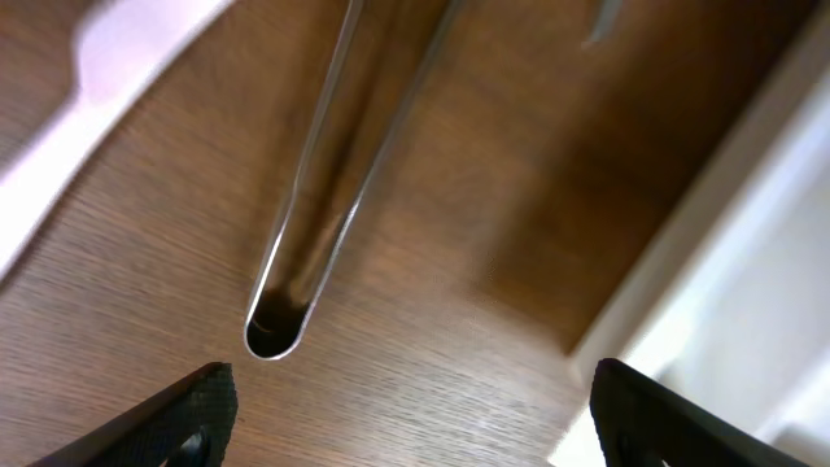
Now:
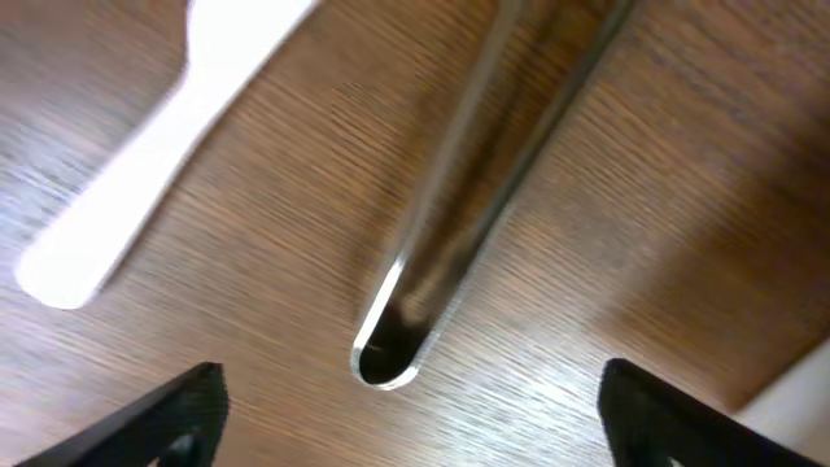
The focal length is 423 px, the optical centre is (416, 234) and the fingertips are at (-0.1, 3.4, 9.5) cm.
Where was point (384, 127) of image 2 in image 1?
[258, 137]
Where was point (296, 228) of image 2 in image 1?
[187, 228]
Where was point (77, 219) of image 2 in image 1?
out of view
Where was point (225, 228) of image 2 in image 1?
[119, 232]
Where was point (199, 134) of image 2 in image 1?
[90, 147]
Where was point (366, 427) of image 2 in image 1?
[266, 409]
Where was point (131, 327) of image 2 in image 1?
[22, 336]
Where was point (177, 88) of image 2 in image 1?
[68, 109]
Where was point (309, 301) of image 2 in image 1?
[203, 293]
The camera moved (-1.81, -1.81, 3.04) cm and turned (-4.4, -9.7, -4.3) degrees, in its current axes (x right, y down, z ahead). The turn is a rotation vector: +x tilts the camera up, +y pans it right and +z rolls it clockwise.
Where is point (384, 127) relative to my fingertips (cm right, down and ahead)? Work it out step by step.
Same point in image 1: (258, 137)
Lens distortion: small
Without the rotation = (258, 137) rotated by (4.4, 9.7, 4.3) degrees = (342, 99)
Parallax in x = 342 − 384 = -42 px
Pixels from centre = 342 − 416 = -74 px
Depth = (focal length × move right − pixels from centre × move ahead) ÷ parallax = (423 × (-1.81) − (-74) × 3.04) ÷ (-42) = (-765.63 − (-224.96)) ÷ (-42) = -540.67 ÷ (-42) = 12.9 cm
Right of the camera = (x − centre x) × depth ÷ focal length = (384 − 416) × 12.9 ÷ 423 = -1.0 cm
Down from the camera = (y − centre y) × depth ÷ focal length = (127 − 234) × 12.9 ÷ 423 = -3.3 cm
From the fingertips = (right, down, depth) − fingertips = (-1.0, -3.3, 12.9) − (-0.1, 3.4, 9.5) = (-0.9, -6.7, 3.4) cm
Between the fingers? no
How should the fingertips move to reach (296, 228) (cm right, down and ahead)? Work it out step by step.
Same point in image 1: (187, 228)
Lens distortion: small
Without the rotation = (187, 228) rotated by (4.4, 9.7, 4.3) degrees = (274, 183)
Parallax in y = 183 − 228 = -45 px
Pixels from centre = 183 − 234 = -51 px
Depth = (focal length × move down − pixels from centre × move ahead) ÷ parallax = (423 × (-1.81) − (-51) × 3.04) ÷ (-45) = (-765.63 − (-155.04)) ÷ (-45) = -610.59 ÷ (-45) = 13.6 cm
Right of the camera = (x − centre x) × depth ÷ focal length = (296 − 416) × 13.6 ÷ 423 = -3.9 cm
Down from the camera = (y − centre y) × depth ÷ focal length = (228 − 234) × 13.6 ÷ 423 = -0.2 cm
From the fingertips = (right, down, depth) − fingertips = (-3.9, -0.2, 13.6) − (-0.1, 3.4, 9.5) = (-3.8, -3.6, 4.1) cm
Between the fingers? no
